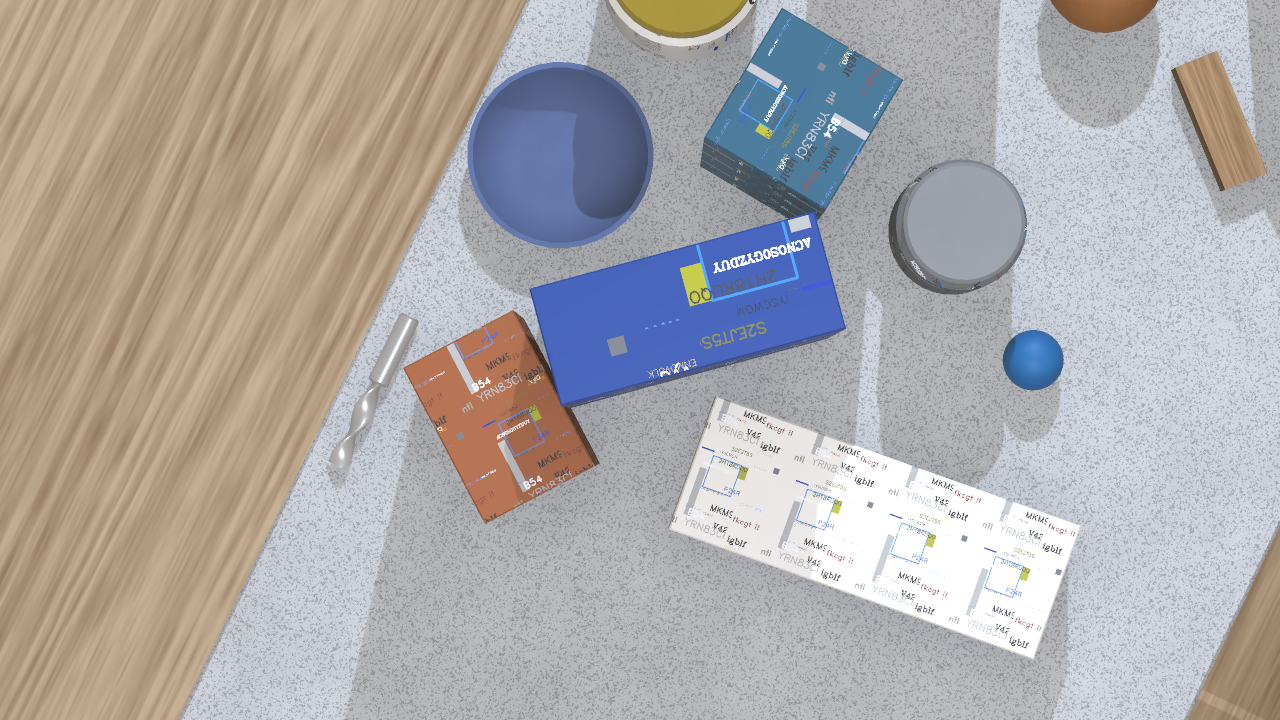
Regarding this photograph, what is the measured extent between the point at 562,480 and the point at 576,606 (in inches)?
6.98

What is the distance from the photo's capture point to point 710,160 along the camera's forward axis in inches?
81.87

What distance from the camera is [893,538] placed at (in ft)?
6.876

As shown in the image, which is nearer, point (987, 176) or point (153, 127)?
point (987, 176)

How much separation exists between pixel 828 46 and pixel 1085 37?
26.4 centimetres

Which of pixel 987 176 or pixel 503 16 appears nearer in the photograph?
pixel 987 176

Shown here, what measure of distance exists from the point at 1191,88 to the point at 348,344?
3.006ft

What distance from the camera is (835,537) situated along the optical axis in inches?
82.52

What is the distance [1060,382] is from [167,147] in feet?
3.117

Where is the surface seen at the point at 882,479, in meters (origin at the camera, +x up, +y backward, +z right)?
(-0.064, -2.096, 0.131)

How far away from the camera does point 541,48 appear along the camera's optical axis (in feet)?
7.117

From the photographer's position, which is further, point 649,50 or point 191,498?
point 191,498

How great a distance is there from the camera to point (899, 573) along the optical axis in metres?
2.095

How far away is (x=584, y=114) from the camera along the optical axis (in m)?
2.164

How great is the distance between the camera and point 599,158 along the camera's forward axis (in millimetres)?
2164

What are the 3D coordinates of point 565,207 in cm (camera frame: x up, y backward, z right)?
(8.5, -216.3, -4.1)

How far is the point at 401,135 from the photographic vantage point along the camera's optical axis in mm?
2892
